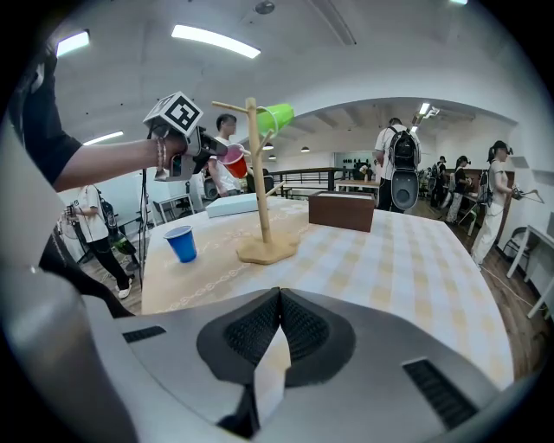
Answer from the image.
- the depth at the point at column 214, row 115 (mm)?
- About 3753 millimetres.
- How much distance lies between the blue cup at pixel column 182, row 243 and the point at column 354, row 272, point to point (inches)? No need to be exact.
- The distance is about 14 inches.
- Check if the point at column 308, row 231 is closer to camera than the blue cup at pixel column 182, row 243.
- no
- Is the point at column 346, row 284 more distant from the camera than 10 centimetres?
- yes
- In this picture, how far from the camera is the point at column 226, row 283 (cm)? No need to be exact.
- That's 21 centimetres.
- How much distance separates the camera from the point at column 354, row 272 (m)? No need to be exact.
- The camera is 0.21 metres from the point at column 354, row 272.
